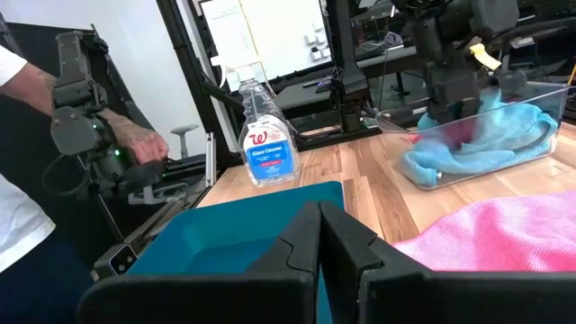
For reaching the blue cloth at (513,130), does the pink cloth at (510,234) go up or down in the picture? up
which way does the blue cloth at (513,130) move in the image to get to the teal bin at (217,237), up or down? down
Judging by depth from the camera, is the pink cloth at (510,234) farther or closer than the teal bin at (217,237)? closer
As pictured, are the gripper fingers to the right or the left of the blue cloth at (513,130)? left
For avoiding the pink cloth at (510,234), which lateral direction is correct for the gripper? left
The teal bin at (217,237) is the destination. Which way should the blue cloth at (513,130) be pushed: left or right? left
